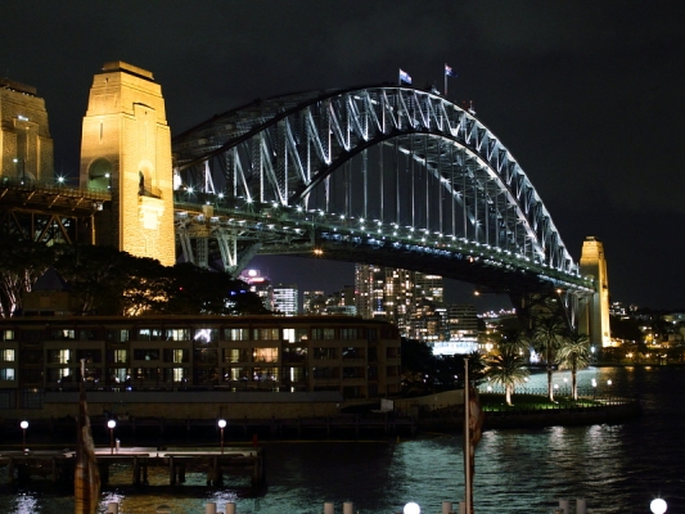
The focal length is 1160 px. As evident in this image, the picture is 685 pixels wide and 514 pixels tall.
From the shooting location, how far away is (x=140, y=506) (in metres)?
46.1

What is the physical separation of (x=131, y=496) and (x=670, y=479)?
81.5 ft

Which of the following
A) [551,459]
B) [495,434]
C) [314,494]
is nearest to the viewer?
[314,494]

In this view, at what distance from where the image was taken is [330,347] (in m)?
73.6

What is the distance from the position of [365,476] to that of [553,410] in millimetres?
27130

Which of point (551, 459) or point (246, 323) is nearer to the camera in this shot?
point (551, 459)

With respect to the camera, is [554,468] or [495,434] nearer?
[554,468]

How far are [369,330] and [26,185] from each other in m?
25.0

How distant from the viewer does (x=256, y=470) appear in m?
50.6

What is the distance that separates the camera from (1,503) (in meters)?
47.8

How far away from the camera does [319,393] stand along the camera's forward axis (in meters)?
71.6

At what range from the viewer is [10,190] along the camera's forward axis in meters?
77.1

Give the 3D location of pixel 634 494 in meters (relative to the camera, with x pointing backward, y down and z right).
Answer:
(-50.28, 10.24, 12.60)

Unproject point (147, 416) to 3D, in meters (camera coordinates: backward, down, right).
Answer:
(-69.66, 9.59, -11.70)

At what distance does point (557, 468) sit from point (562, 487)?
5.37m

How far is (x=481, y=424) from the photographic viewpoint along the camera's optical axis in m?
26.8

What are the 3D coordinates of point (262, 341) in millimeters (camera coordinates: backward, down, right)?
(-73299, 5306, -5022)

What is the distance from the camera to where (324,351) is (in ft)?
241

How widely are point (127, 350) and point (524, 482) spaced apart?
30.0 metres

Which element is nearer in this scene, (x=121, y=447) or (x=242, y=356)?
(x=121, y=447)

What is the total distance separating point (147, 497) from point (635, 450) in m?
29.4

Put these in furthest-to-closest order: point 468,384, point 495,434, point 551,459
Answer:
point 495,434 → point 551,459 → point 468,384

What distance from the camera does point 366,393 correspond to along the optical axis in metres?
73.8
